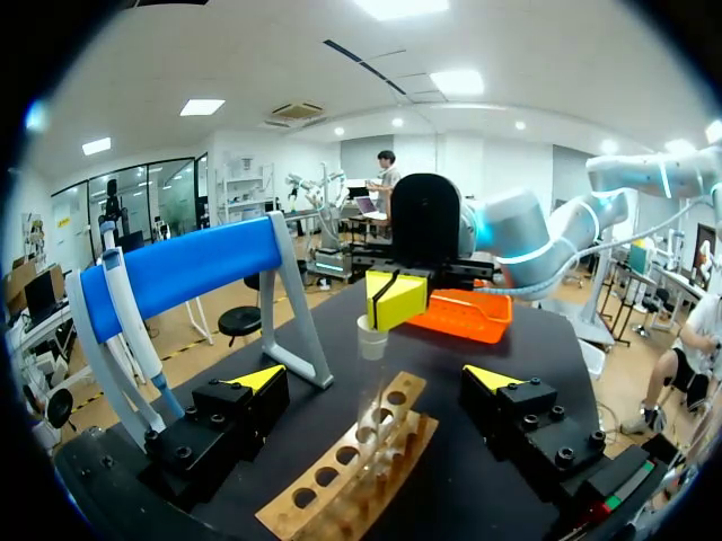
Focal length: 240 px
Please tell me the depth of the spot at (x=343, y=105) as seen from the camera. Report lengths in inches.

approx. 127.8 in

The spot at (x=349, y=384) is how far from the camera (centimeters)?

approx. 37.2 cm

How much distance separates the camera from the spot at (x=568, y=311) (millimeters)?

approx. 1852 mm

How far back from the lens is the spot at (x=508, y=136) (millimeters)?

approx. 3774 mm

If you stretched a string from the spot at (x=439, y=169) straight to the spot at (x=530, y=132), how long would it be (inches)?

approx. 90.3 in

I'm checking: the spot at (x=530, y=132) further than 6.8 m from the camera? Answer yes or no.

no

